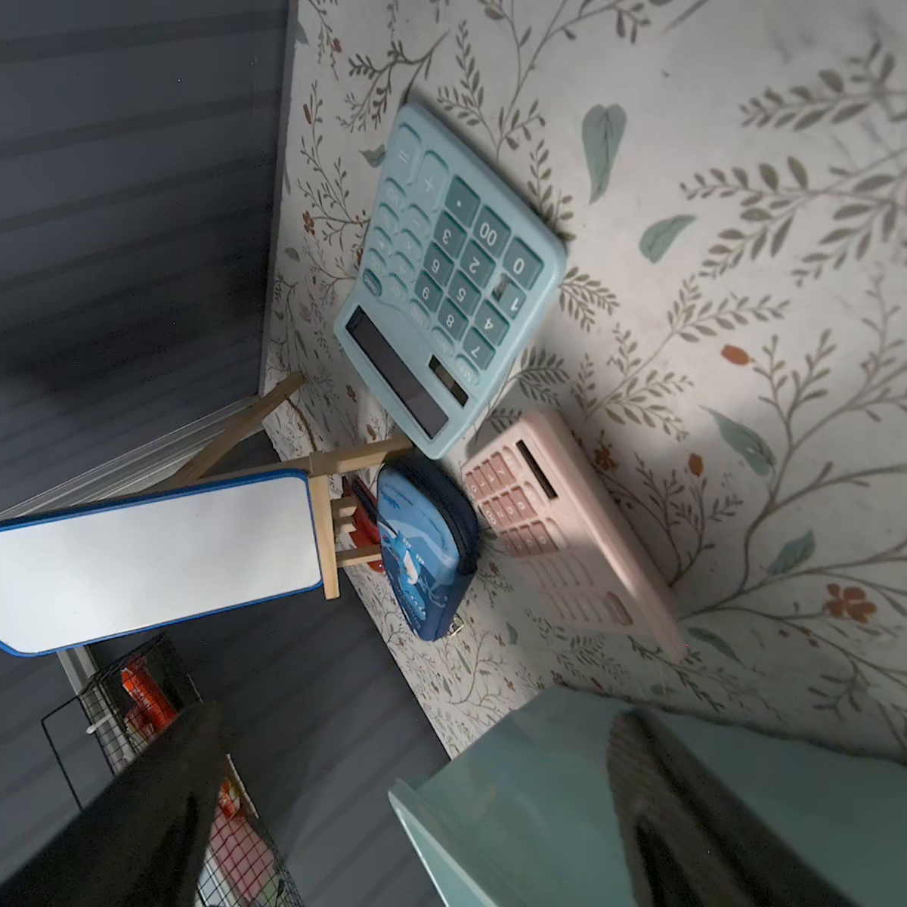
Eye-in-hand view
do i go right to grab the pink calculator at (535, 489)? Yes
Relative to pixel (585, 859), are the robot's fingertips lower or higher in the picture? Higher
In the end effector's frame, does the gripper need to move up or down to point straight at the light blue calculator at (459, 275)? up
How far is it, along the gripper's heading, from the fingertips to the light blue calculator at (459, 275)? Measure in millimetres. 207
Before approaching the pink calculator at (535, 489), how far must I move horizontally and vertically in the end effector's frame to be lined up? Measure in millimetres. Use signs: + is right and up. (61, -57)
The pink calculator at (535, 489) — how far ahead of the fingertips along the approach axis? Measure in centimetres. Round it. 18
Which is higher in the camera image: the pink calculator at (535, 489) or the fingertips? The pink calculator at (535, 489)
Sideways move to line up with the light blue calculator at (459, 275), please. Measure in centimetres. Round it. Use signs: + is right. 2
